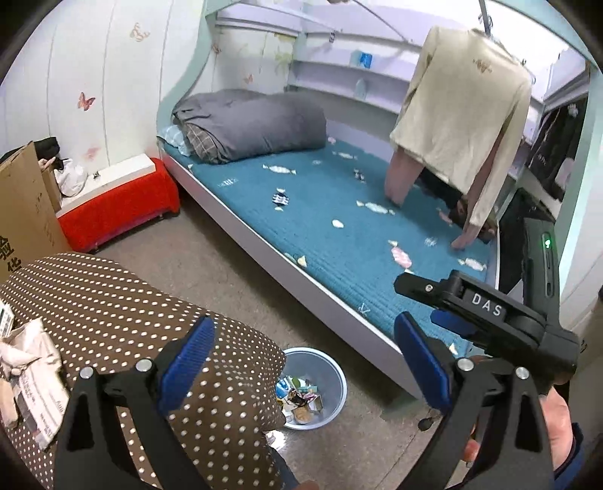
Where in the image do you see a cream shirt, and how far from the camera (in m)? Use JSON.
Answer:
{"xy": [463, 112], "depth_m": 0.498}

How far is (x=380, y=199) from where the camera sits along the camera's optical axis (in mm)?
1046

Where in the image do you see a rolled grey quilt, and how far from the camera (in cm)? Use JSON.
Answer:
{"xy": [256, 124], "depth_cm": 107.2}

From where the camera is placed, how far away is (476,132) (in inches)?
19.52

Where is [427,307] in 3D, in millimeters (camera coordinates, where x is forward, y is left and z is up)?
(591, -361, -163)

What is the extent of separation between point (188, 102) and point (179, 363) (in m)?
1.606

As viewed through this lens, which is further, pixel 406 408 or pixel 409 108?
pixel 406 408

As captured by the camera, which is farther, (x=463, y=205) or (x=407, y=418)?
(x=463, y=205)

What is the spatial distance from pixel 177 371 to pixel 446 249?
39.59 inches

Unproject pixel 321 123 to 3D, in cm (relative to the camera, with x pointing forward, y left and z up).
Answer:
(134.0, -11.8, 82.8)

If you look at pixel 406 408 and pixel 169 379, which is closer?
pixel 169 379

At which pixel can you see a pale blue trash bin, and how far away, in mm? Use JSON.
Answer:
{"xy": [332, 371], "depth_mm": 626}

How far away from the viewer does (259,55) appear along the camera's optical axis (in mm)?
1306

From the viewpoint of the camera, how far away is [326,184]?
106.1cm

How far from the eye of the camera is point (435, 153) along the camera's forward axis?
657 millimetres

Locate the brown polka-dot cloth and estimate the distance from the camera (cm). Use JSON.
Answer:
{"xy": [112, 301], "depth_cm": 18.5}

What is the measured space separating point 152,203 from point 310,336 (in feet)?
3.814

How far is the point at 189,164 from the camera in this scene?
1.046m

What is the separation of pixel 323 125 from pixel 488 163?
1.093m

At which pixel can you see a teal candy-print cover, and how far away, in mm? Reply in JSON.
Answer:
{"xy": [339, 234], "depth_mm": 790}

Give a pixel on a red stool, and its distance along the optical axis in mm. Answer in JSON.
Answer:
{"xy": [120, 207], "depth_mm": 995}

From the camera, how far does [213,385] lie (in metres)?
0.158

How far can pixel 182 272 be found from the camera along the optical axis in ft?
3.514
